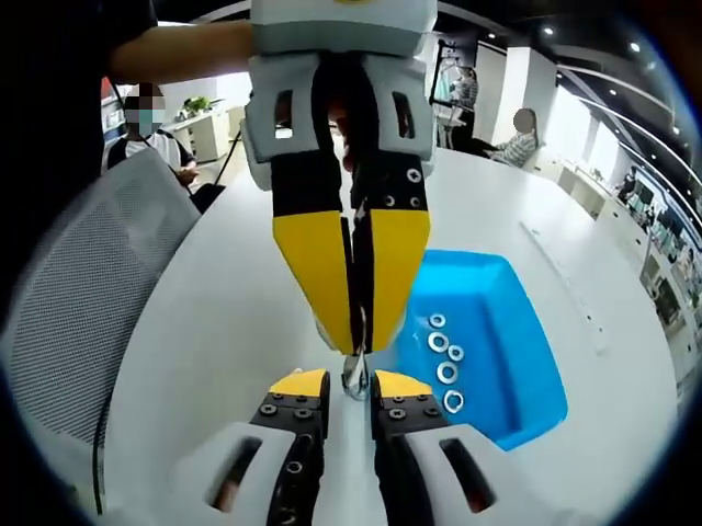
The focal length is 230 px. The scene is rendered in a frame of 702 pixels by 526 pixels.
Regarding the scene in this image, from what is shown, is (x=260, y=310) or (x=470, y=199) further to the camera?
(x=470, y=199)

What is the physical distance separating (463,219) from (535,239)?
0.520ft

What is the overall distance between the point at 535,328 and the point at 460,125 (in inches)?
87.89

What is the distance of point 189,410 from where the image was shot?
123mm

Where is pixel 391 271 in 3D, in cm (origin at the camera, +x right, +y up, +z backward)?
(1.2, -0.1, -7.1)

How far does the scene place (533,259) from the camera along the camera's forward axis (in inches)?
11.16

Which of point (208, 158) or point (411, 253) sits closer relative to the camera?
point (411, 253)

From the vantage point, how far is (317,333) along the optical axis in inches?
7.44

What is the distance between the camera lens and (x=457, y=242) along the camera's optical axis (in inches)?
11.54

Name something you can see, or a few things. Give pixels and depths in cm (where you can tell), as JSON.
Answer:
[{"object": "tweezers", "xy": [359, 370]}, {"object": "container", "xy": [528, 374], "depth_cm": 13.5}]

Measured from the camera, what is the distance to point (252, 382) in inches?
5.97

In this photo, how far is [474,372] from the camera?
0.16m

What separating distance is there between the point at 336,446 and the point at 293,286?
0.15 m

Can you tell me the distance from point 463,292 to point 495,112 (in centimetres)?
440.7

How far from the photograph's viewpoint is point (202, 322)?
0.18 metres

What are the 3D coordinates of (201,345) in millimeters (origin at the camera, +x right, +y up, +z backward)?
(-135, -70, -167)

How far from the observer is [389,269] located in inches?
2.80

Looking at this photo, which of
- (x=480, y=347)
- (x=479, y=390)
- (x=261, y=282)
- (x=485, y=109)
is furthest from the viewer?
(x=485, y=109)
